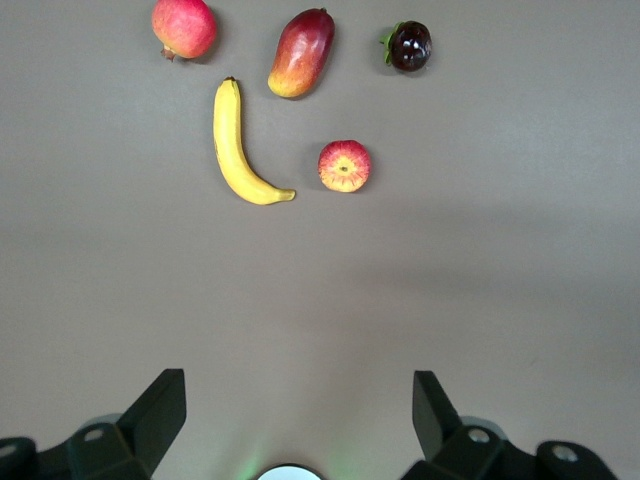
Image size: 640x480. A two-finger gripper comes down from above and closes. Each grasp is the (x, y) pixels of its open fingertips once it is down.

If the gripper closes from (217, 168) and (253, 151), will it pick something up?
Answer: Yes

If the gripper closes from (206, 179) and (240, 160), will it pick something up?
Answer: No

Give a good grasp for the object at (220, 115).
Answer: [[216, 166], [251, 147]]

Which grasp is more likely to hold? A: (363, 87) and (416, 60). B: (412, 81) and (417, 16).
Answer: B

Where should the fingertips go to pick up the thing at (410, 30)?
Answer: [[381, 30], [431, 67]]

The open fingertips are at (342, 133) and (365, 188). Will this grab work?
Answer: Yes

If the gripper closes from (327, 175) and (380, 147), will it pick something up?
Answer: No

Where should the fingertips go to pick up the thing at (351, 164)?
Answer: [[316, 181], [372, 149]]

